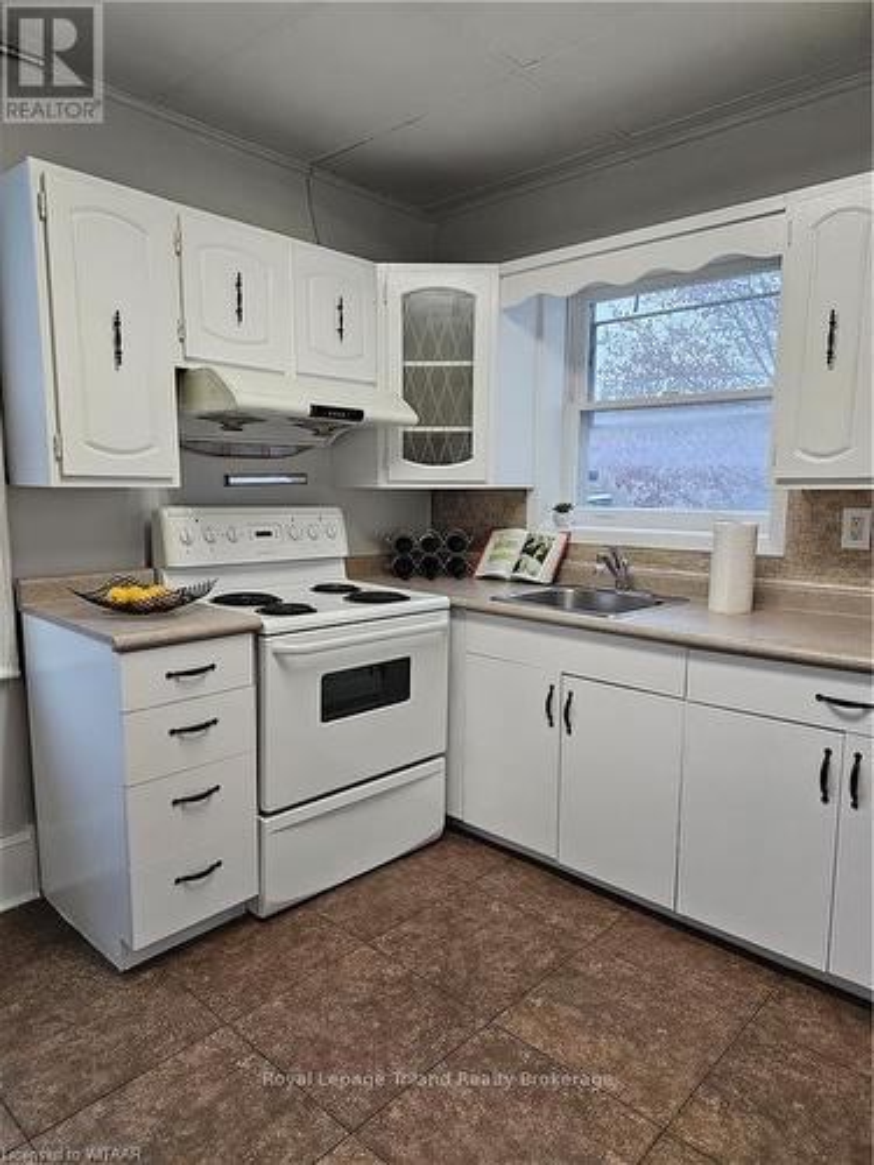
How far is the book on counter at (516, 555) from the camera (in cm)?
293.4
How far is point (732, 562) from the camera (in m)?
2.23
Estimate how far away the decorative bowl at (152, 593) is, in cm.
198.1
